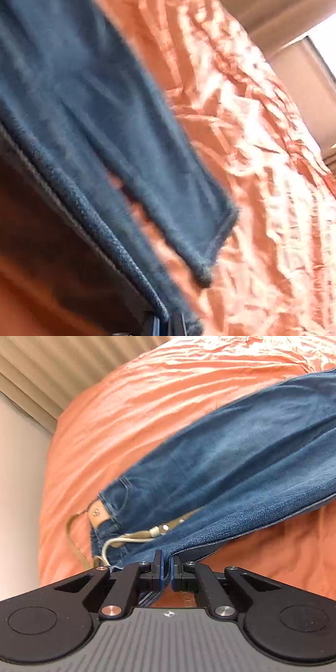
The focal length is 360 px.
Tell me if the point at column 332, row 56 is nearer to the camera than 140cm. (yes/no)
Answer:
No
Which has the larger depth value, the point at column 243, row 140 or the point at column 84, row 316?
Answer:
point at column 243, row 140
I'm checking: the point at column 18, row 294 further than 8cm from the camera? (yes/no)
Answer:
Yes
